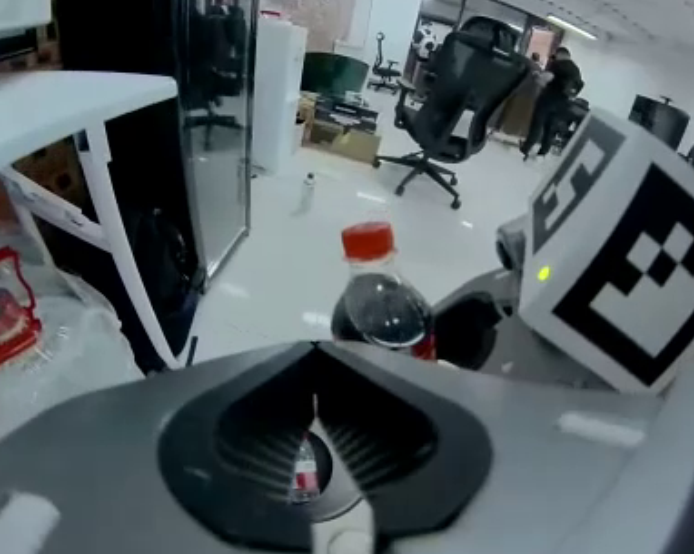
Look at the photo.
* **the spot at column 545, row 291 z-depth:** 7.6 centimetres
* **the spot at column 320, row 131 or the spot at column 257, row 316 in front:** the spot at column 257, row 316
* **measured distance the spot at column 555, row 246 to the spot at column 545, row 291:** 1.8 centimetres
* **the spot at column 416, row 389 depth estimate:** 8.0 centimetres
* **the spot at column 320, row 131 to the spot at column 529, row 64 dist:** 139.5 centimetres
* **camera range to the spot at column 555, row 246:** 8.2 centimetres
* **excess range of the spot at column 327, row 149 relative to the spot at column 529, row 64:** 89.4 centimetres
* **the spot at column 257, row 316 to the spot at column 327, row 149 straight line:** 147.9 centimetres
